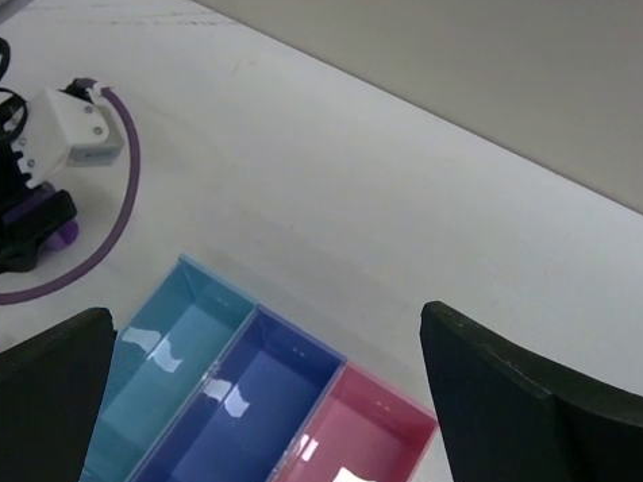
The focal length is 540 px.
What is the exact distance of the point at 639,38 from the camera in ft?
1.34

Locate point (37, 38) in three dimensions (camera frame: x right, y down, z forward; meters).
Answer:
(-0.344, -0.246, 0.622)

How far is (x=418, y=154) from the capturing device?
1.803 ft

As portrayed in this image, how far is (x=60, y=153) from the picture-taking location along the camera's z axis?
1.144 ft

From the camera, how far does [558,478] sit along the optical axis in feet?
0.25

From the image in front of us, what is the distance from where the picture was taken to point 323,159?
0.54m

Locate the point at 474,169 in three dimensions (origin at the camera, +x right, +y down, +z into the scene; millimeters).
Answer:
(152, -71, 543)

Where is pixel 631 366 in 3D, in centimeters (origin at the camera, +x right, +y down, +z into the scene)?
(25.3, 10.3, 45.0)

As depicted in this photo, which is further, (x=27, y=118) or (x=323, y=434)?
(x=323, y=434)

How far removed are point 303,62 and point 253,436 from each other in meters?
0.41

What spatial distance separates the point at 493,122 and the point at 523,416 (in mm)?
496

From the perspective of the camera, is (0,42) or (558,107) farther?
(558,107)

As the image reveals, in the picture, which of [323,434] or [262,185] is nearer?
[323,434]

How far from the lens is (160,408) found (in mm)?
415

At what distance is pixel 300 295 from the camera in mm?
471

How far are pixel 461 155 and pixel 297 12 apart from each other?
233 mm

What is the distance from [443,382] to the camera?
130 millimetres

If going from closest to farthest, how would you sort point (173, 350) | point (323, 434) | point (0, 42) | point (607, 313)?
1. point (0, 42)
2. point (323, 434)
3. point (173, 350)
4. point (607, 313)

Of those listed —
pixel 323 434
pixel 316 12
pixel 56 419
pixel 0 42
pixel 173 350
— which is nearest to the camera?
pixel 56 419

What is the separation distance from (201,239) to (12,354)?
0.40m

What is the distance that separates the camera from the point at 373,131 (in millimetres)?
563

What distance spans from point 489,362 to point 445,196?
43.8 centimetres

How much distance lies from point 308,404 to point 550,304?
22.7cm
